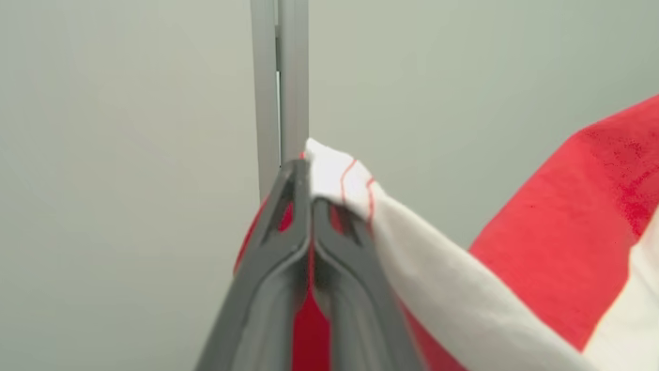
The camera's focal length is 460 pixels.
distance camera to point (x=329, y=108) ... 60 cm
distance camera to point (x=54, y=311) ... 50 cm
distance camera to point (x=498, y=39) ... 68 cm
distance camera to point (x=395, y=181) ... 68 cm
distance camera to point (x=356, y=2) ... 57 cm
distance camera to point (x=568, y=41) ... 74 cm
